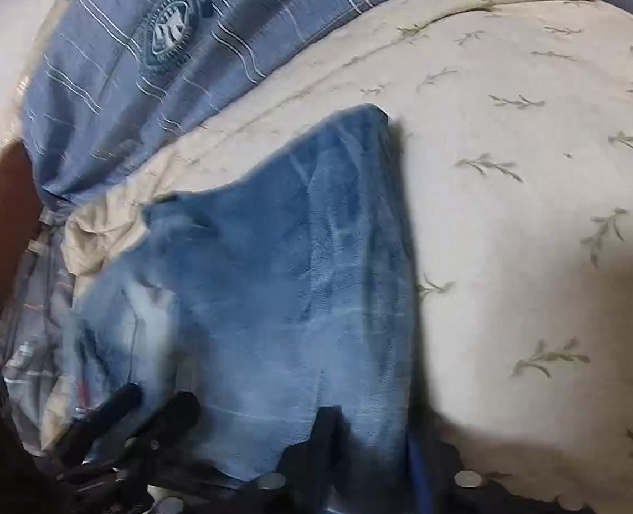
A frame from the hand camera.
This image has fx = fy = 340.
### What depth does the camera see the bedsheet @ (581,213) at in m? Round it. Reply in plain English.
It's 0.09 metres away.

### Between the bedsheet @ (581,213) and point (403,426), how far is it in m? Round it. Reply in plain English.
It comes to 0.10 metres.

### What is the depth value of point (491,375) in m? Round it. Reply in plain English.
0.09 metres or so.

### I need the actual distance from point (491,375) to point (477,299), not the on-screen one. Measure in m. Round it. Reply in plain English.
That's roughly 0.03 metres.

